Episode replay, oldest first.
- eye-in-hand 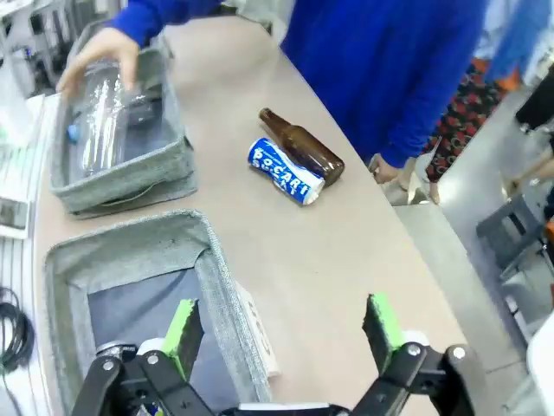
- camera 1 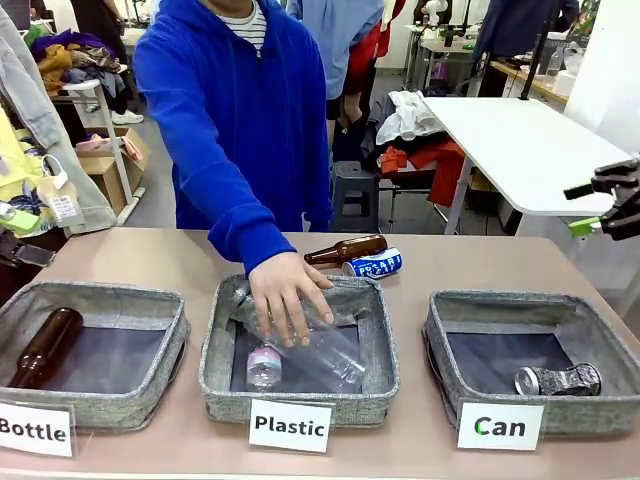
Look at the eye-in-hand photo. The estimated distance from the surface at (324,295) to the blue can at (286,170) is 19.7 centimeters.
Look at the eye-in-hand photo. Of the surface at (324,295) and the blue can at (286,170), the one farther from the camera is the blue can at (286,170).
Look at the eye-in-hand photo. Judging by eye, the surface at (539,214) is 125.1 centimeters from the camera.
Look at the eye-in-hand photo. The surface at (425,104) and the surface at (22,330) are 94.8 centimeters apart.
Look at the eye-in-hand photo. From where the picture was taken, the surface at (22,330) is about 41.0 centimeters away.
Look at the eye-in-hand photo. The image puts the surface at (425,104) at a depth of 61.4 centimeters.
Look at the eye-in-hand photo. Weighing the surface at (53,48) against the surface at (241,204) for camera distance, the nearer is the surface at (241,204).
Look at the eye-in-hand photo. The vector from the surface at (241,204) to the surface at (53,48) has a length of 235.4 centimeters.
